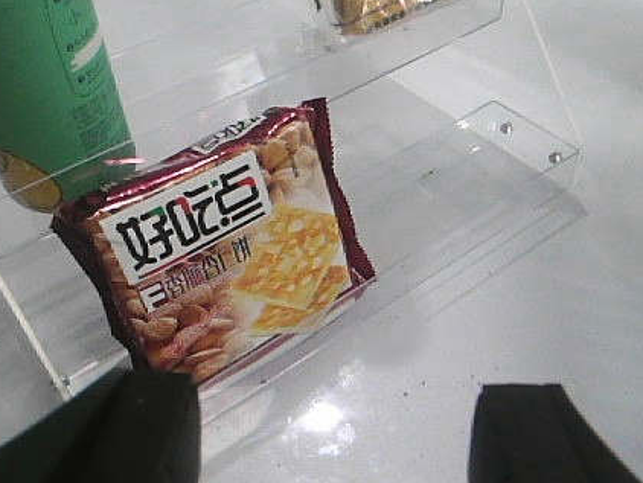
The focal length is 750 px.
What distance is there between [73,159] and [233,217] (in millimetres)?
76

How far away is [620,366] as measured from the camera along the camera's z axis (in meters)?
0.406

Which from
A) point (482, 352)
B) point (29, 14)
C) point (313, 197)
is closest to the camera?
point (29, 14)

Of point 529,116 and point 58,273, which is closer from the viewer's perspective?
point 58,273

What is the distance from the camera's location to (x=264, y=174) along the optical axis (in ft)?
1.182

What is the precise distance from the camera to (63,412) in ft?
0.327

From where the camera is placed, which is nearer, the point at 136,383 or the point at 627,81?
the point at 136,383

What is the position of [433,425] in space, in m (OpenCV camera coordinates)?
(0.058, 0.096, 0.387)

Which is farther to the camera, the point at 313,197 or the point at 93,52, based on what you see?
the point at 313,197

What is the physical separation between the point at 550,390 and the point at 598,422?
305 millimetres

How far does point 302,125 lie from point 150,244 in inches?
3.70

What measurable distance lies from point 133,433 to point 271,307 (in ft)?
0.952

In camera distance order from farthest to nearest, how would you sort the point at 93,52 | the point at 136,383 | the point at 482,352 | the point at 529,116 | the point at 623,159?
the point at 529,116 > the point at 623,159 > the point at 482,352 > the point at 93,52 > the point at 136,383

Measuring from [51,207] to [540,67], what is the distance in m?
0.423

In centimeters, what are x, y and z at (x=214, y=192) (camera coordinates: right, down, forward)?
(-5.0, -2.3, 34.8)

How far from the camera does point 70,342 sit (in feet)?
1.436

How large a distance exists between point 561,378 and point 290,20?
431 millimetres

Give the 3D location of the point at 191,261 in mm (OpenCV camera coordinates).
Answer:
(-61, 9, 352)

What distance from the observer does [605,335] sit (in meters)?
0.421

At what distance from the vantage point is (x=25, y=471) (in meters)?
0.085

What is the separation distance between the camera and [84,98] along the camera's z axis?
33.2cm

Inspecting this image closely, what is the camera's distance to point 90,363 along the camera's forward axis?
1.394 ft

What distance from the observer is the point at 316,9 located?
1.445ft
